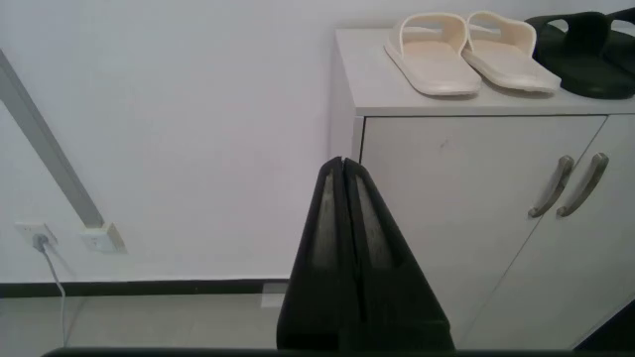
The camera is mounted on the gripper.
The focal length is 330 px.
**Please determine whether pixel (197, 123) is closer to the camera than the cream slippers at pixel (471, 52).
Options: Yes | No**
No

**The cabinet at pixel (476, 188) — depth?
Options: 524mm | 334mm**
334mm

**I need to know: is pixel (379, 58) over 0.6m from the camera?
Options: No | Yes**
No

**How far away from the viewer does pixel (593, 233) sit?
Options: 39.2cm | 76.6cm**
39.2cm

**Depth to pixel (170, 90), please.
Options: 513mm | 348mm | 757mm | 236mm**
513mm

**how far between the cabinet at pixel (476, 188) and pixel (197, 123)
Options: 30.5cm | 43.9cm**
43.9cm

